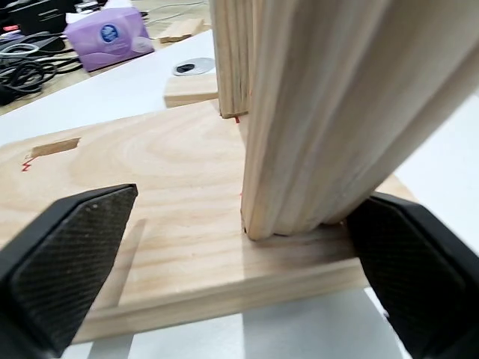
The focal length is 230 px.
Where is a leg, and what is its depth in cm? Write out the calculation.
Pixel: (322, 111)
Opposite edges: (248, 120), (446, 120)
Apparent size = 446 - 248 = 198 px
Physical size ~ 4.6 cm
Distance = focal length * physical size / apparent size = 230 * 4.6 / 198 = 5.3 cm
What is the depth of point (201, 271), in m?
0.08
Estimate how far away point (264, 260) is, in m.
0.09
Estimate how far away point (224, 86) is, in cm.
14.9
